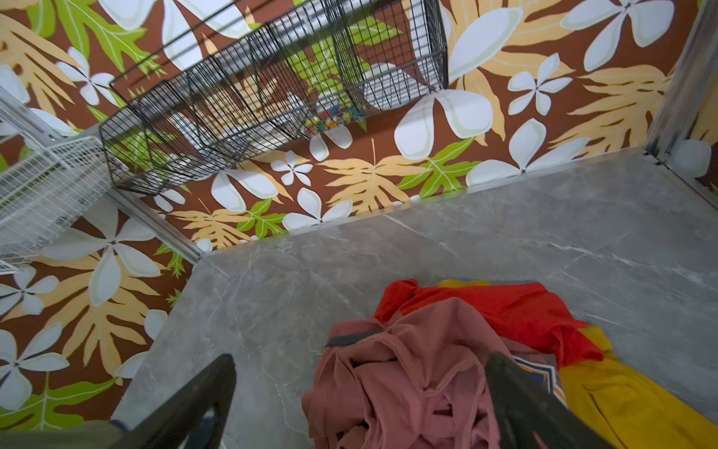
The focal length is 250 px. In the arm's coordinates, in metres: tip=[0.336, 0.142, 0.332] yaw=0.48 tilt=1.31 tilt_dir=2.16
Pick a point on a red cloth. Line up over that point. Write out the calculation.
Red cloth: at (505, 307)
Spot straight below the gripper: below the image
Offset right in the image ≈ 0.106 m
Offset up in the image ≈ 0.136 m
Image right, in the arm's axes = (cos(yaw), sin(yaw)) = (cos(0.48), sin(0.48)) = (0.887, 0.462)
Image up, in the arm's axes = (-sin(yaw), cos(yaw)) = (-0.462, 0.887)
Move = offset right × image right + offset up × image up = 0.106 × (0.887, 0.462) + 0.136 × (-0.462, 0.887) = (0.031, 0.170) m
New position = tip + move = (0.336, 0.142) + (0.031, 0.170) = (0.367, 0.312) m
Length of the move = √(0.031² + 0.170²) = 0.173 m
Lined up already (within 0.02 m)? 0.173 ≥ 0.02, so no
